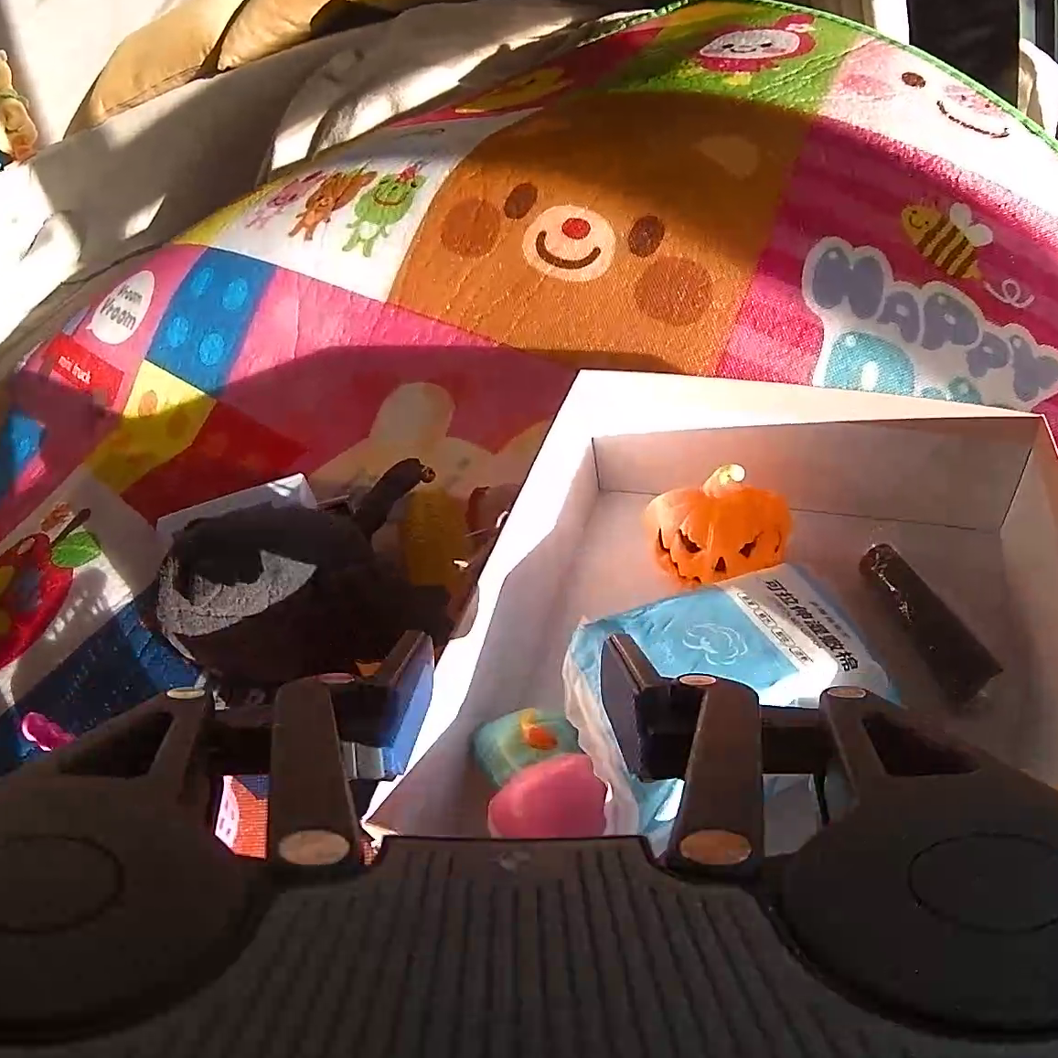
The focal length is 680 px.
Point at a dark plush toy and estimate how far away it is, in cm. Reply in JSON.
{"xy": [269, 593], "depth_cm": 22.6}
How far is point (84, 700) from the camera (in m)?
0.269
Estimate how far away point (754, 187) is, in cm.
32.0
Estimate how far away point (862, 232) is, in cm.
29.8
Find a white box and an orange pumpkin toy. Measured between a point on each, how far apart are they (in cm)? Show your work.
White box: pixel (965, 490), depth: about 23.7 cm
Orange pumpkin toy: pixel (716, 531), depth: about 24.1 cm
Offset across the image: about 11.3 cm
Depth offset = 24.1 - 23.7 = 0.4 cm
Straight-line distance = sqrt(offset across the image^2 + depth offset^2) = sqrt(11.3^2 + 0.4^2) = 11.3 cm
